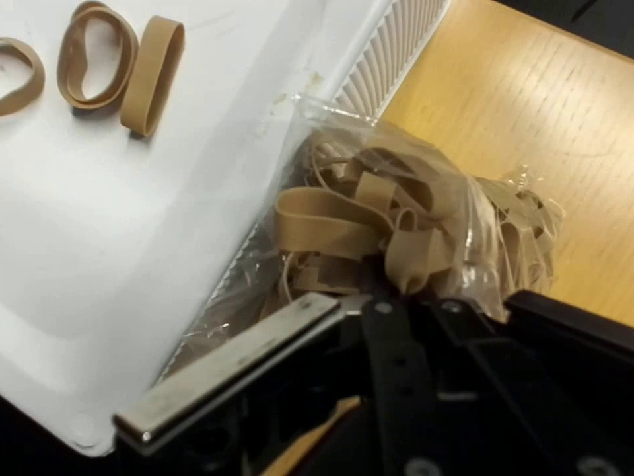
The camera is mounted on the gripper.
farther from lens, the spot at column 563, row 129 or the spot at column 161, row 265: The spot at column 563, row 129
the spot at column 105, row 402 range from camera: 249 millimetres
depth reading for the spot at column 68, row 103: 258 millimetres
